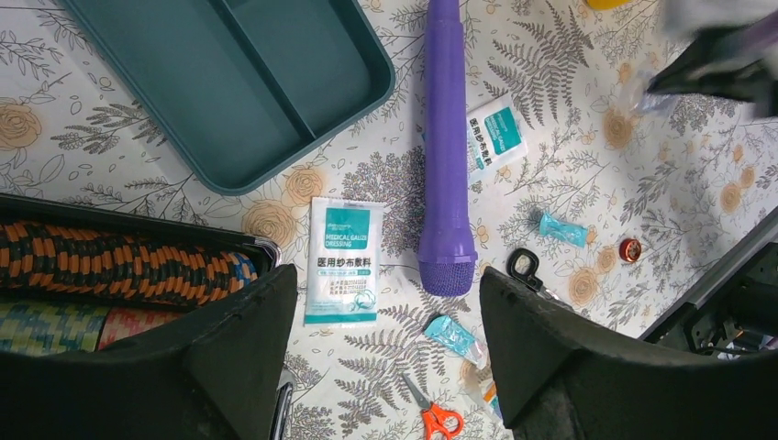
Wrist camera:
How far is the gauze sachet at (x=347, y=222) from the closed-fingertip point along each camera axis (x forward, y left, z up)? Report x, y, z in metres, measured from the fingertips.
(0.163, 0.032, 0.020)

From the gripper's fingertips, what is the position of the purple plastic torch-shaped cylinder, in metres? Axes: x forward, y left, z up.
(0.154, -0.045, -0.001)

